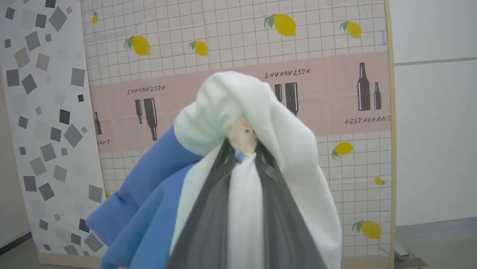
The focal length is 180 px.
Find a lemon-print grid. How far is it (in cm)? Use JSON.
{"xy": [222, 22], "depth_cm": 74.0}
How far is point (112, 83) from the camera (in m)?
0.805
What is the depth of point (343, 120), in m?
0.732
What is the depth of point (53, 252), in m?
0.943
